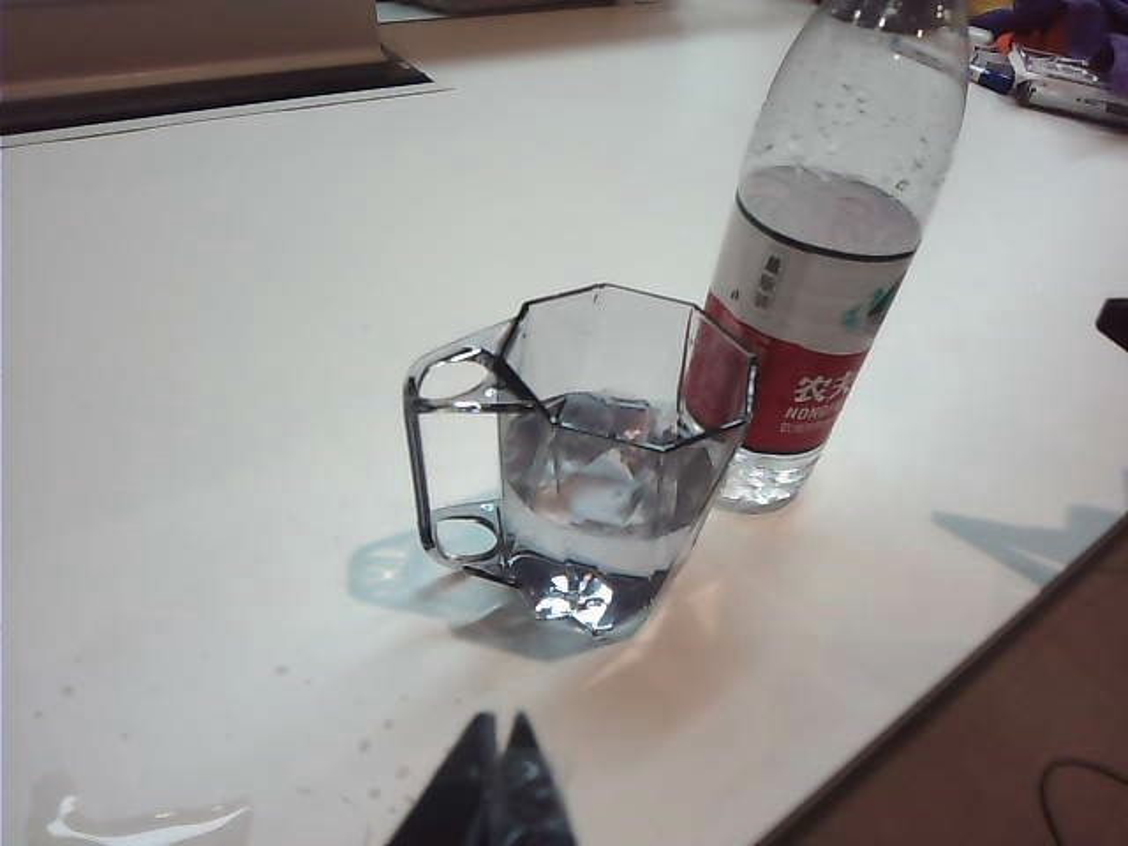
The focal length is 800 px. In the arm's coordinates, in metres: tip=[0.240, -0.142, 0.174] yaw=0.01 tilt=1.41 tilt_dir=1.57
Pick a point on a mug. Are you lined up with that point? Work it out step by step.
Mug: pixel (617, 388)
Going straight down, the gripper lands: below the picture
Error right in the picture: about 0.028 m
Error up in the picture: about 0.183 m
Picture right, in the arm's axes = (cos(yaw), sin(yaw)) = (cos(0.01), sin(0.01)) = (1.000, 0.010)
Picture up, in the arm's axes = (-sin(yaw), cos(yaw)) = (-0.010, 1.000)
Move = error right * picture right + error up * picture up = 0.028 * (1.000, 0.010) + 0.183 * (-0.010, 1.000) = (0.026, 0.183) m
New position = tip + move = (0.240, -0.142) + (0.026, 0.183) = (0.266, 0.041) m
Distance to move = sqrt(0.026^2 + 0.183^2) = 0.185 m
Lined up (within 0.02 m)? 0.185 >= 0.02, so no
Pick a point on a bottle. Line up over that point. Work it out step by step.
Bottle: pixel (859, 122)
Going straight down, the gripper lands: below the picture
Error right in the picture: about 0.088 m
Error up in the picture: about 0.191 m
Picture right, in the arm's axes = (cos(yaw), sin(yaw)) = (cos(0.01), sin(0.01)) = (1.000, 0.010)
Picture up, in the arm's axes = (-sin(yaw), cos(yaw)) = (-0.010, 1.000)
Move = error right * picture right + error up * picture up = 0.088 * (1.000, 0.010) + 0.191 * (-0.010, 1.000) = (0.086, 0.192) m
New position = tip + move = (0.240, -0.142) + (0.086, 0.192) = (0.326, 0.050) m
Distance to move = sqrt(0.086^2 + 0.192^2) = 0.210 m
Already lined up (within 0.02 m)? 0.210 >= 0.02, so no
